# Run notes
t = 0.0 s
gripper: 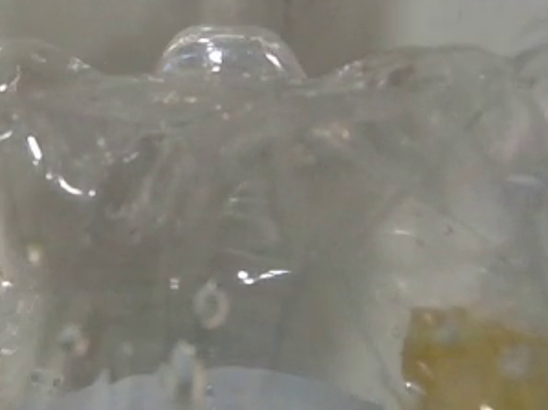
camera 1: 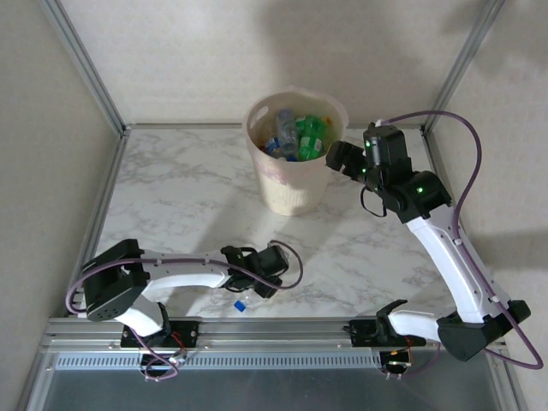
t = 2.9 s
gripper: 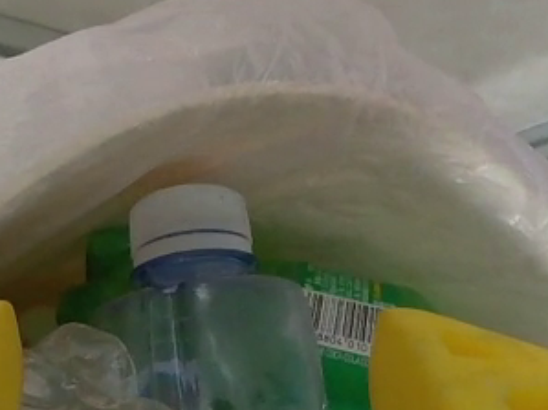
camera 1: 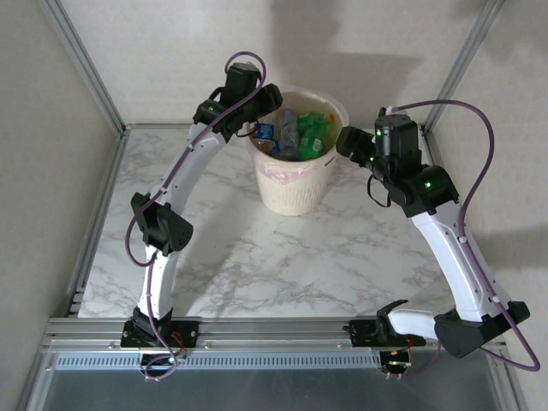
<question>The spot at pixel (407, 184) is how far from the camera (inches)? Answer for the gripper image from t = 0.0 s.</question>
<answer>4.1 in</answer>
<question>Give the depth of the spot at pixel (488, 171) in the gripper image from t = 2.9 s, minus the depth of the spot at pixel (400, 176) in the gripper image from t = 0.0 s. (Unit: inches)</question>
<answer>3.7 in</answer>
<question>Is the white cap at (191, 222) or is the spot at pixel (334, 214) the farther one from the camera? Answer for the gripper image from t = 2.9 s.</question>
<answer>the spot at pixel (334, 214)</answer>
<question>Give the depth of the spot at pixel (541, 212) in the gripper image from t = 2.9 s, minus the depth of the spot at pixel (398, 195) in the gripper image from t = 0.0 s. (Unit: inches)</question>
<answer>4.1 in</answer>
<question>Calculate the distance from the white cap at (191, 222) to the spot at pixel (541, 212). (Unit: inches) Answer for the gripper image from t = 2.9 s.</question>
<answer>3.8 in</answer>
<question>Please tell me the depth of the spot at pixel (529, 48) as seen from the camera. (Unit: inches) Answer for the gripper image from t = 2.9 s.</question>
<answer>22.4 in</answer>
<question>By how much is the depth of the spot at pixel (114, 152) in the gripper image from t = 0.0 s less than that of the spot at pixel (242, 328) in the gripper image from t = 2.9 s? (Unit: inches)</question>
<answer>2.8 in</answer>
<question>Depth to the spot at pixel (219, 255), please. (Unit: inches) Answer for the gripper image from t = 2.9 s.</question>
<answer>7.0 in</answer>
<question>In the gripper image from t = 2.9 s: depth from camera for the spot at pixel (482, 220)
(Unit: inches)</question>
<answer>8.4 in</answer>
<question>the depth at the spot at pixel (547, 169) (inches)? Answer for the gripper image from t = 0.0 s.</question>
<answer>4.5 in</answer>
